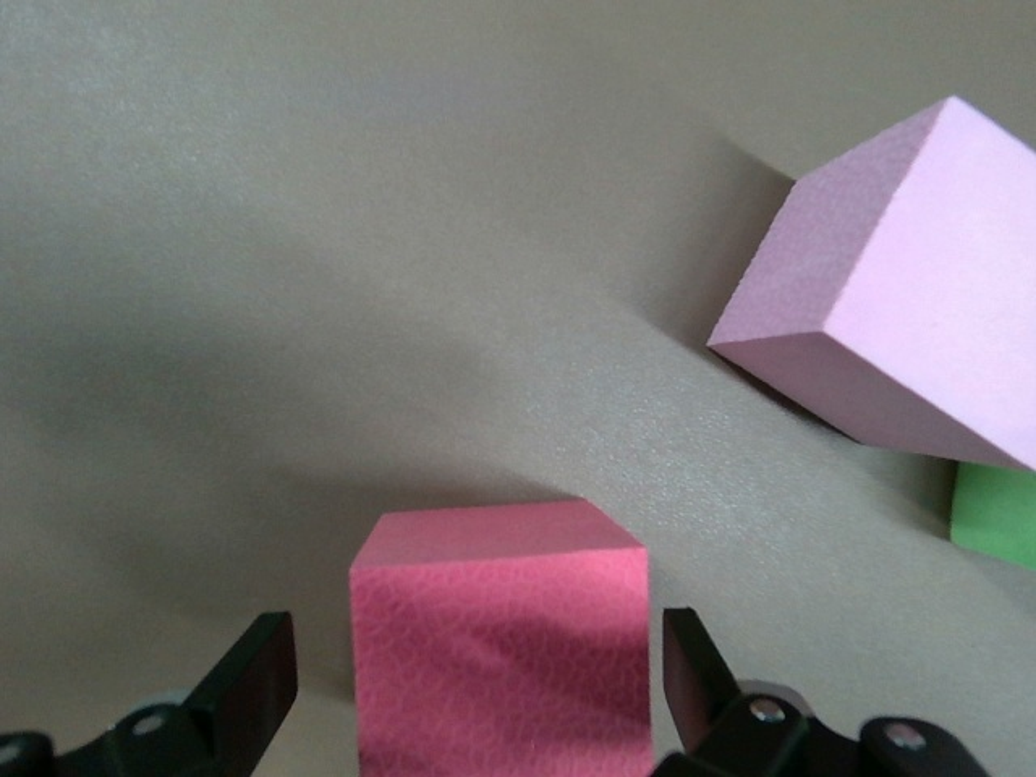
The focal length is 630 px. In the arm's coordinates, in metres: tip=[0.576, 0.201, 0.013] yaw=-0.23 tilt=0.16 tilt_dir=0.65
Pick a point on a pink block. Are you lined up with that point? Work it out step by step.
Pink block: at (502, 615)
Going straight down, the gripper lands at: (480, 619)
Offset right in the image ≈ 0.003 m
Offset up in the image ≈ 0.014 m
Image right, in the arm's axes = (cos(yaw), sin(yaw)) = (cos(-0.23), sin(-0.23)) = (0.974, -0.228)
Image up, in the arm's axes = (-sin(yaw), cos(yaw)) = (0.228, 0.974)
Move = offset right × image right + offset up × image up = 0.003 × (0.974, -0.228) + 0.014 × (0.228, 0.974) = (0.006, 0.013) m
Target = tip + move = (0.576, 0.201) + (0.006, 0.013) = (0.582, 0.214) m
Distance to move = √(0.006² + 0.013²) = 0.014 m
Lined up (within 0.02 m)? 0.014 < 0.02, so yes
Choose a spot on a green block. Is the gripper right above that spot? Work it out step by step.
Green block: at (994, 501)
Going straight down, the gripper lands at: (480, 619)
Offset right in the image ≈ 0.152 m
Offset up in the image ≈ 0.025 m
Image right, in the arm's axes = (cos(yaw), sin(yaw)) = (cos(-0.23), sin(-0.23)) = (0.974, -0.228)
Image up, in the arm's axes = (-sin(yaw), cos(yaw)) = (0.228, 0.974)
Move = offset right × image right + offset up × image up = 0.152 × (0.974, -0.228) + 0.025 × (0.228, 0.974) = (0.154, -0.010) m
Target = tip + move = (0.576, 0.201) + (0.154, -0.010) = (0.730, 0.191) m
Distance to move = √(0.154² + (-0.010)²) = 0.154 m
Lined up (within 0.02 m)? 0.154 ≥ 0.02, so no
